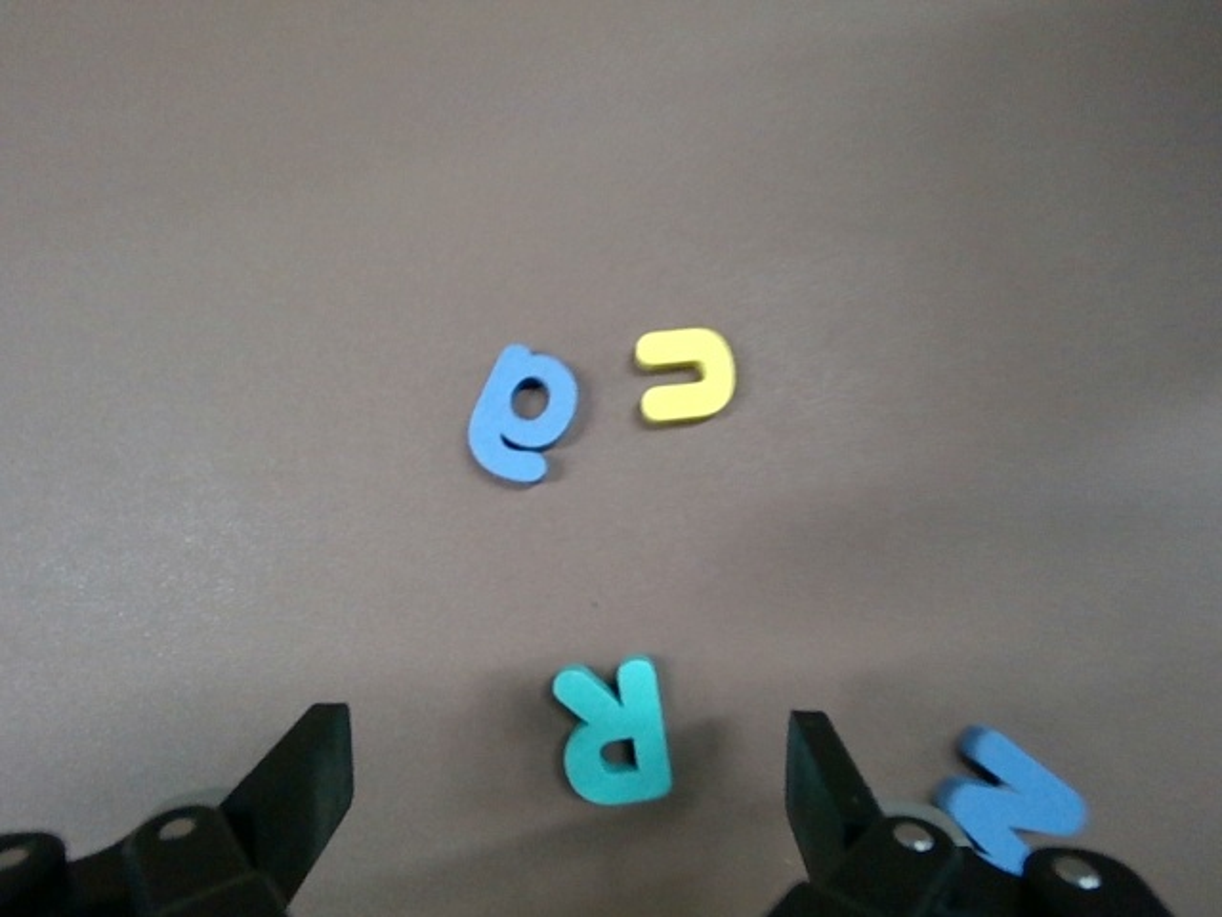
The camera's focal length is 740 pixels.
If the arm on the image's left takes whichever of the two is further left, which does it take, the blue small letter seen at (518,413) or the blue capital?
The blue small letter.
With x set to the blue small letter seen at (518,413)'s center column, would img[:, x:] contain the blue capital's center?
Yes.
